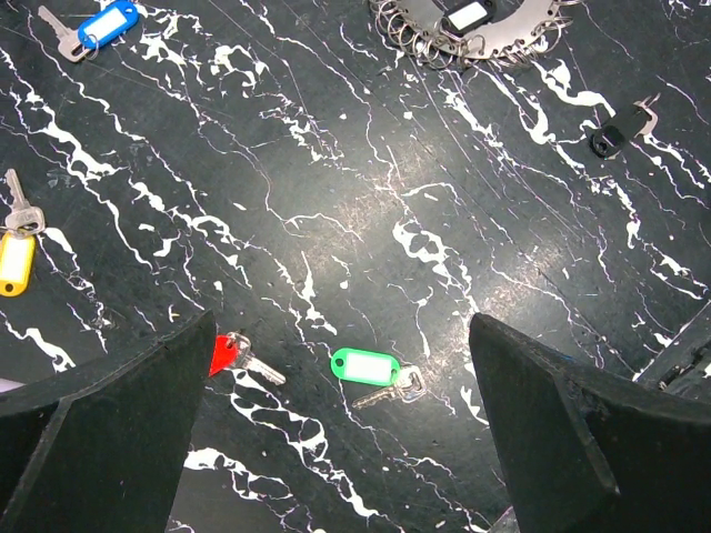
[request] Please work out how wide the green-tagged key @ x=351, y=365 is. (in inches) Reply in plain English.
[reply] To fit around the green-tagged key @ x=351, y=365, the fingers should spread 0.9 in.
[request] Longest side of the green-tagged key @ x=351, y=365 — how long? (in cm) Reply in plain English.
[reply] A ruler laid along the green-tagged key @ x=351, y=365 would read about 4.8 cm.
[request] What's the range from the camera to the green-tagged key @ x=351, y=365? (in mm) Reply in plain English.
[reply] The estimated depth of the green-tagged key @ x=351, y=365 from the camera is 307 mm.
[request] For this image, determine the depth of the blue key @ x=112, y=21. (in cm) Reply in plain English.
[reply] Measured from the camera, the blue key @ x=112, y=21 is 32.6 cm away.
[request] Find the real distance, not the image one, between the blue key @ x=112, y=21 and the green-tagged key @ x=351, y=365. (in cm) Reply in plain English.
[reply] The green-tagged key @ x=351, y=365 lies at a distance from the blue key @ x=112, y=21 of about 31.4 cm.
